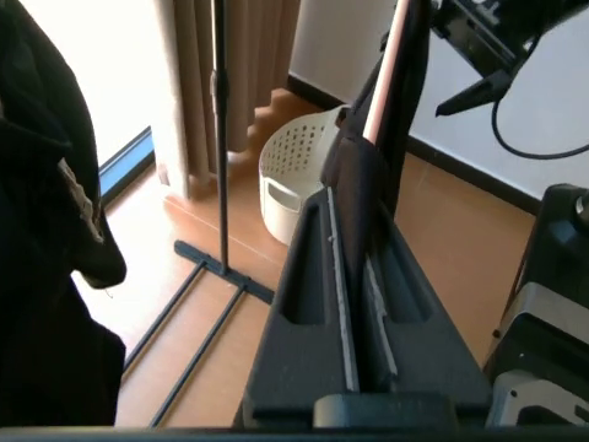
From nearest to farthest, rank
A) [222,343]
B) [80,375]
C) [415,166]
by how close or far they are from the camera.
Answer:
[80,375]
[222,343]
[415,166]

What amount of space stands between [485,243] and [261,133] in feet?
3.452

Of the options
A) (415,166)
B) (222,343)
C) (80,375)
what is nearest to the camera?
(80,375)

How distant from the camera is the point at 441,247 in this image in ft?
5.075

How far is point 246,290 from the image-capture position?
134.8 centimetres

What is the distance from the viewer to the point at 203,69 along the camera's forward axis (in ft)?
3.735

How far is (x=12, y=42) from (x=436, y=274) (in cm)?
139.1

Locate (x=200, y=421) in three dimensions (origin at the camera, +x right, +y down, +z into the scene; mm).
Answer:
(-261, 560, 1115)

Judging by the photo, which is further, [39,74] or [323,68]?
[323,68]

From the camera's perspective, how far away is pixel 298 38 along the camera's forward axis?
1.721 m

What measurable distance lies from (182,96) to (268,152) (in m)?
0.330

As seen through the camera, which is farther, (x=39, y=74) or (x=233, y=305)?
(x=233, y=305)

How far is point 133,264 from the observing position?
4.449 ft

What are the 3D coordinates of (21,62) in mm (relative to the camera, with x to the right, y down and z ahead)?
(-280, -163, 418)

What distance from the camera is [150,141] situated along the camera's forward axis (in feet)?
5.194

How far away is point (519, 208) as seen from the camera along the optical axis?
5.586ft

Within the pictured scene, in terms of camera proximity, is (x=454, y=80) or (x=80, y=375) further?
(x=454, y=80)

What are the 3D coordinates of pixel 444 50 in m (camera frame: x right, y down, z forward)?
(0.552, -0.625, 1.429)

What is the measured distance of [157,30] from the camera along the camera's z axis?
3.145 feet

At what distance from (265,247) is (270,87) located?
2.266 ft

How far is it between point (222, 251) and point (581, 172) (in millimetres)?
1376

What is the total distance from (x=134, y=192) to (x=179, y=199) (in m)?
0.170

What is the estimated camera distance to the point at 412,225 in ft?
5.205
